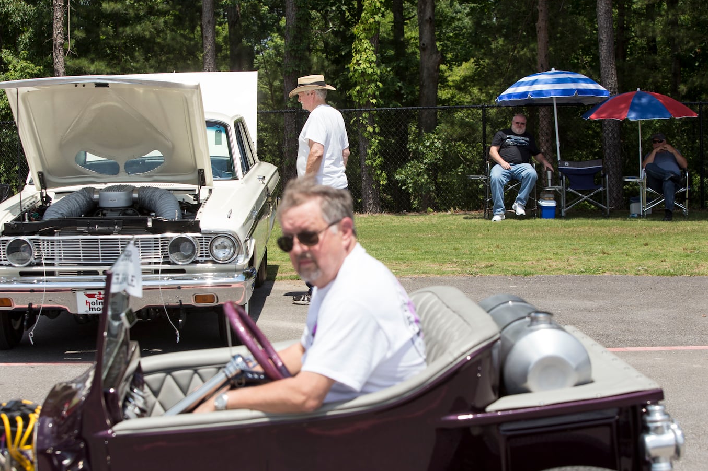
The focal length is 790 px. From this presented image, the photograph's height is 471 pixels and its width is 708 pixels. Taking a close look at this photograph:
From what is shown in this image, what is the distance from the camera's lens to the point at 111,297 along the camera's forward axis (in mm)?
2431

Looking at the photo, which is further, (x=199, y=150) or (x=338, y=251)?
(x=199, y=150)

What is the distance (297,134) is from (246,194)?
10600 millimetres

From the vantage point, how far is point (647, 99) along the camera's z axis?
14219 millimetres

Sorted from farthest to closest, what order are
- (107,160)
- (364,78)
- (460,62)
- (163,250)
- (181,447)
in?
1. (460,62)
2. (364,78)
3. (107,160)
4. (163,250)
5. (181,447)

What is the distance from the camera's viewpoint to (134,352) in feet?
9.24

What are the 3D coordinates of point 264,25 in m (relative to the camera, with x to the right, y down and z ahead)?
(-3.02, -7.11, 26.78)

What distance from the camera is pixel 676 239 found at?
11.2 m

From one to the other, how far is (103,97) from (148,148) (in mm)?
685

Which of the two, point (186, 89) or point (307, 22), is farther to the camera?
point (307, 22)

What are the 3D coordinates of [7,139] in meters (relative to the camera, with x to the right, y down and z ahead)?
(-9.47, -2.62, 21.53)

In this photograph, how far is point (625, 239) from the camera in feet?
37.1

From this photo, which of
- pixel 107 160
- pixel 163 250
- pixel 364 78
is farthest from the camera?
pixel 364 78

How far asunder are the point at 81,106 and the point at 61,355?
2.05m

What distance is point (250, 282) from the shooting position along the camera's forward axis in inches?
233

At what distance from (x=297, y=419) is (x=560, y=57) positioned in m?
19.7

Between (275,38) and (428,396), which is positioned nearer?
(428,396)

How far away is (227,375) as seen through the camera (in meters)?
2.66

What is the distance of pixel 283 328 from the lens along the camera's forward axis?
22.0 feet

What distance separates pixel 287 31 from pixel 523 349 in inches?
713

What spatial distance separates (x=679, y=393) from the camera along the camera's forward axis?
4.92 m

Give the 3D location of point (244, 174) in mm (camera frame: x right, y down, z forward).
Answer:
(-1049, -583, 7558)

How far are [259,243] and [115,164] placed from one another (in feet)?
5.23
